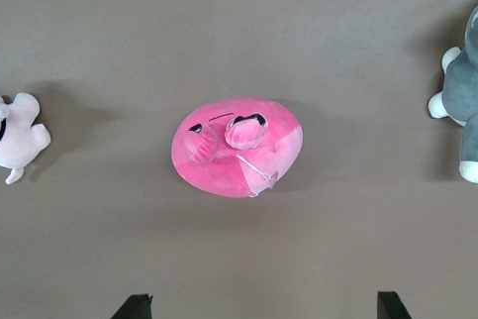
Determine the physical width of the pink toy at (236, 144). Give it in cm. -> 17.7cm
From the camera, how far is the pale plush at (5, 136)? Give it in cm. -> 56.6cm
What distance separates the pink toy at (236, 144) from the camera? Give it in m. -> 0.451m
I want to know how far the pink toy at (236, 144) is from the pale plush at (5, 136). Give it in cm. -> 38.0cm
